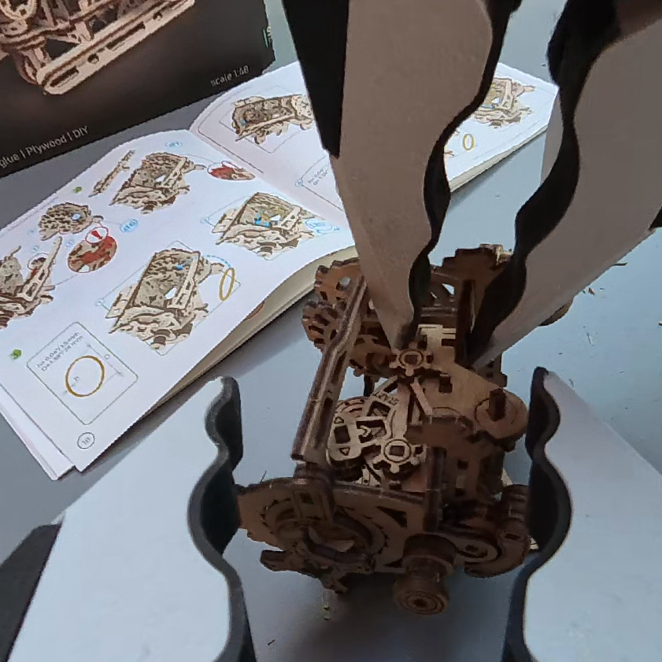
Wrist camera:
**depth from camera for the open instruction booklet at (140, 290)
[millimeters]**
270 millimeters

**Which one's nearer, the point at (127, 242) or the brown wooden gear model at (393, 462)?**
The brown wooden gear model at (393, 462)

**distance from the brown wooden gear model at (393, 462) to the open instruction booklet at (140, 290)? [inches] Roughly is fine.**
6 inches

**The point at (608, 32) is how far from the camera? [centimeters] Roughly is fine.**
11 centimeters

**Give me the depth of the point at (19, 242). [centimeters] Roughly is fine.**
31 centimeters

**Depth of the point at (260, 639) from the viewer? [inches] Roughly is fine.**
7 inches

